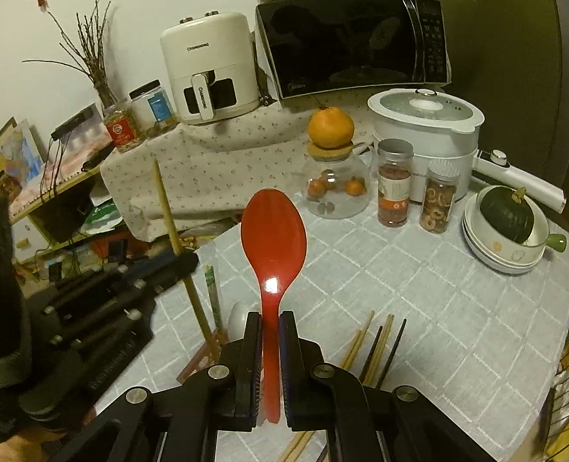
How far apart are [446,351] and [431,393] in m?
0.062

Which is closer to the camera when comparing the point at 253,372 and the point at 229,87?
the point at 253,372

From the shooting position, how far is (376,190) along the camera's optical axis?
546 mm

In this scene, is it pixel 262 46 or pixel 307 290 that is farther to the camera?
pixel 262 46

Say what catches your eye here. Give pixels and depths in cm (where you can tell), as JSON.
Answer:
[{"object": "grey checked tablecloth", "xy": [422, 293], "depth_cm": 35.3}, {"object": "red spoon", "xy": [272, 237], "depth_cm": 13.5}, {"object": "dark squash", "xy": [506, 224]}, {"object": "chopstick", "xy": [166, 215]}, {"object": "white cooker", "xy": [427, 128], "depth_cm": 37.0}, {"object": "holder", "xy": [207, 357], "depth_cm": 25.4}]

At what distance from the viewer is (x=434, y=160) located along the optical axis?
39.0cm

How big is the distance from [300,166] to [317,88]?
0.757 feet

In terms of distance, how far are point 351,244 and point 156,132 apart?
607 mm

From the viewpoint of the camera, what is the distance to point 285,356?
8.6cm

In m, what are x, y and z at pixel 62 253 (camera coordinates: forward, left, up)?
(0.896, 0.992, -0.078)

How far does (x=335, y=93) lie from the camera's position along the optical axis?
1.996 ft

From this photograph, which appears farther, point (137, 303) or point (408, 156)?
point (408, 156)

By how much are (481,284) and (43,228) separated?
138.8 cm

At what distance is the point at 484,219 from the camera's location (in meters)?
0.331

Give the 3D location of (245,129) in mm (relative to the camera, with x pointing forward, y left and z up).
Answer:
(656, 99, 263)

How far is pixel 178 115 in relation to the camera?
67.3cm

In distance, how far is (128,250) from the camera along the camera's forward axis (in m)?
0.877

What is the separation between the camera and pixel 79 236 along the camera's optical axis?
833mm
